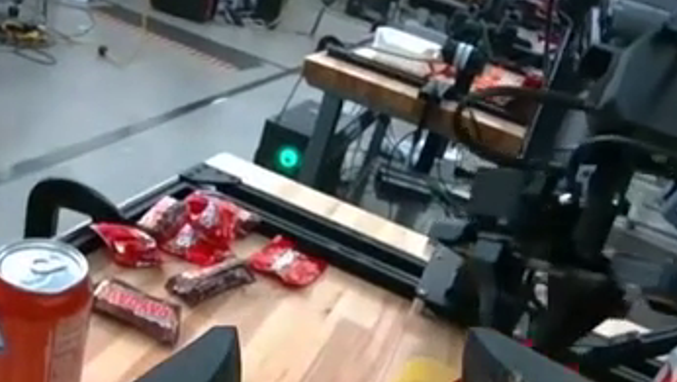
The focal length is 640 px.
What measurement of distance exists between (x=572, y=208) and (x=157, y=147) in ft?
9.522

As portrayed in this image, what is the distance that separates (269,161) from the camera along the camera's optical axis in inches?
96.57

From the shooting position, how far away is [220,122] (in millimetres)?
3744

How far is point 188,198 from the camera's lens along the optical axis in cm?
71.7

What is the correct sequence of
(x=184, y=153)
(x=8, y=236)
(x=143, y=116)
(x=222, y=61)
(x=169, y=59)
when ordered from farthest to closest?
(x=222, y=61), (x=169, y=59), (x=143, y=116), (x=184, y=153), (x=8, y=236)

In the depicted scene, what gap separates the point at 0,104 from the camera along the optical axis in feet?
10.049

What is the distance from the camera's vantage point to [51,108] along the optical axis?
3.196 m

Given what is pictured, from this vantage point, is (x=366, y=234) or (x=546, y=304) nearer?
(x=546, y=304)

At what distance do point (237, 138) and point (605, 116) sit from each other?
10.823 ft

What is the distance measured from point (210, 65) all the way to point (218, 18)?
128.2 centimetres

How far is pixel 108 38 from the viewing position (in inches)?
181.70

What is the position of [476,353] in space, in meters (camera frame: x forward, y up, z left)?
(0.099, -0.026, -0.022)

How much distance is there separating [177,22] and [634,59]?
5574 mm

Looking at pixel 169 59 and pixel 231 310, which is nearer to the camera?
pixel 231 310

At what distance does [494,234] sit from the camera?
0.466m

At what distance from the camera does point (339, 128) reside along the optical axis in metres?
2.251

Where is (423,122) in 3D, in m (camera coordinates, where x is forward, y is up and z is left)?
(1.779, 0.183, -0.229)

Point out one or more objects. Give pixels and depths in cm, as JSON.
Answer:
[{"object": "red can", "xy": [38, 334], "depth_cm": 35.7}]
